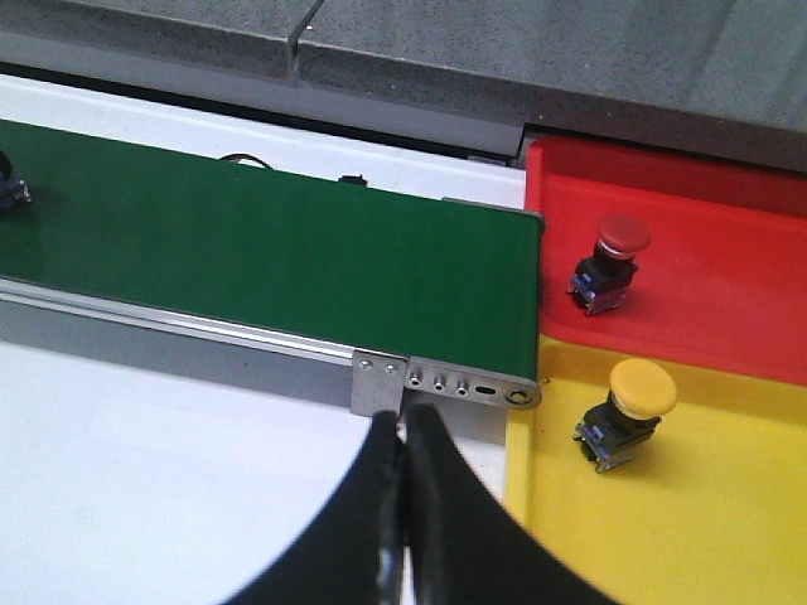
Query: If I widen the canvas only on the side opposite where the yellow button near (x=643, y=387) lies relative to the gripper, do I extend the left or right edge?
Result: Left
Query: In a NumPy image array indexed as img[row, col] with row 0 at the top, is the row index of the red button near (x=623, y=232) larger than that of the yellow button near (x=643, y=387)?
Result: No
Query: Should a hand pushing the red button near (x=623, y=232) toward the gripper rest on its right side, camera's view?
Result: Yes
